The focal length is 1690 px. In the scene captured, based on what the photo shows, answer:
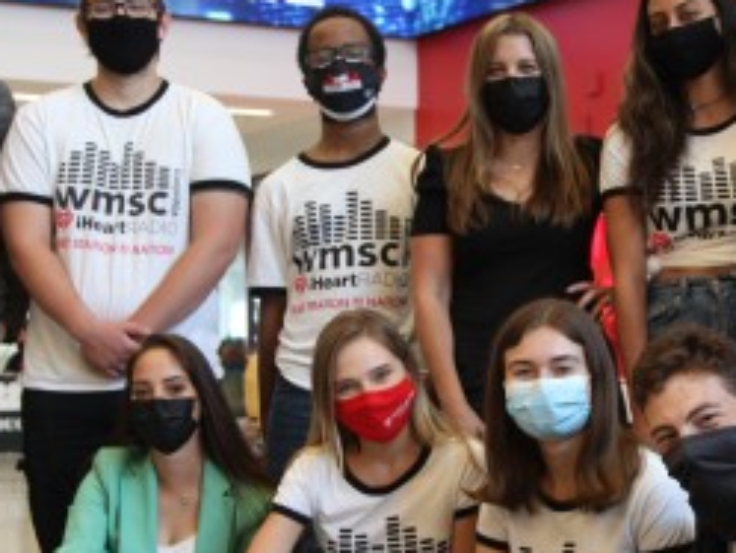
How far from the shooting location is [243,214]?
367cm

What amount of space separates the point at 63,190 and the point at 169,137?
242mm

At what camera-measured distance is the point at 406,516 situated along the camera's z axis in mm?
3081

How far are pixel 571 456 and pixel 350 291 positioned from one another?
91 centimetres

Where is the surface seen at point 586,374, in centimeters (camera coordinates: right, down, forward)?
(35, 16, 269)

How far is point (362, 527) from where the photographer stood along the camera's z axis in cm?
310

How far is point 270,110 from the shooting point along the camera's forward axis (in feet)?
41.8

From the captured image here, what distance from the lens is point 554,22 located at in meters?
11.3

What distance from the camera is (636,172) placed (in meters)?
3.09

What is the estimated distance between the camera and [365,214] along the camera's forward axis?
356cm

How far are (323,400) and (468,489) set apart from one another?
306 mm

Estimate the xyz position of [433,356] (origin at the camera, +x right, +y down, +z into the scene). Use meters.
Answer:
(0.13, 0.16, 3.31)

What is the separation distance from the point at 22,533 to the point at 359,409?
6195 mm

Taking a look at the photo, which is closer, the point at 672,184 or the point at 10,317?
the point at 672,184

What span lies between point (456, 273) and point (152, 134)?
731mm

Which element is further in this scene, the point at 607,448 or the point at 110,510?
the point at 110,510

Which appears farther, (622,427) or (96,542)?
(96,542)

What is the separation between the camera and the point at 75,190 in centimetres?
360

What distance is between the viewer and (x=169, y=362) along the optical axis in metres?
3.33

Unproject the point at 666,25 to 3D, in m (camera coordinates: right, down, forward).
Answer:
(0.54, -0.46, 3.06)

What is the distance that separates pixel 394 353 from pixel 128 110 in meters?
0.93
